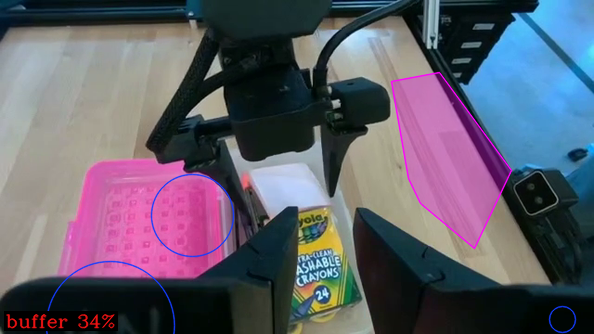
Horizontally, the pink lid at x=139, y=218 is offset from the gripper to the left.
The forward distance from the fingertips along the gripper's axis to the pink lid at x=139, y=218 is 20.1 cm.
